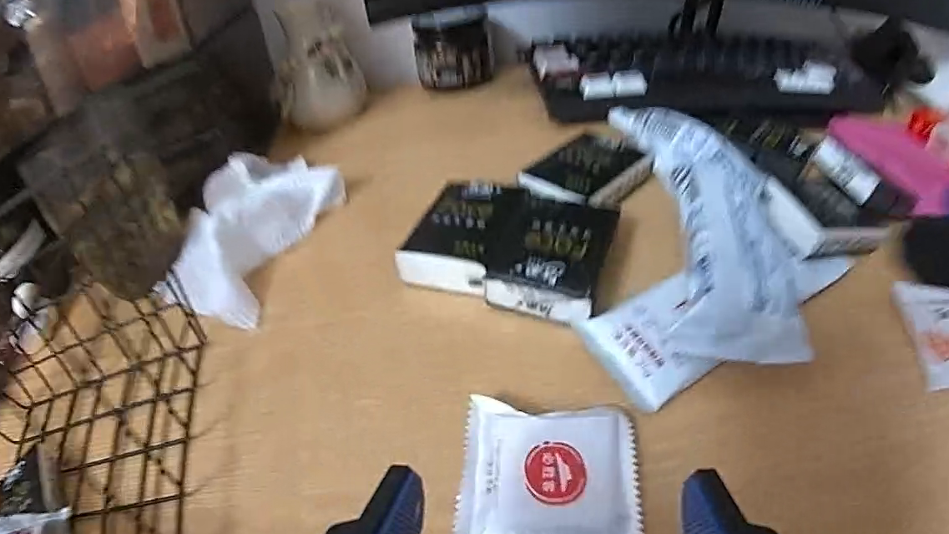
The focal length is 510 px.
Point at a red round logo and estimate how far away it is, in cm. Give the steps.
Pixel: (550, 484)
Opposite edges: (555, 441), (555, 506)
Apparent size = 506 - 441 = 65 px
True size ≈ 2.2 cm
Depth = focal length × true size / apparent size = 510 × 2.2 / 65 = 17.3 cm
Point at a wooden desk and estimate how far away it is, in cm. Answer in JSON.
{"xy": [355, 375], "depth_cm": 21.3}
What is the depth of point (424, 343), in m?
0.223
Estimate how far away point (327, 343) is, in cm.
22.5
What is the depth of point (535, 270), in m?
0.216
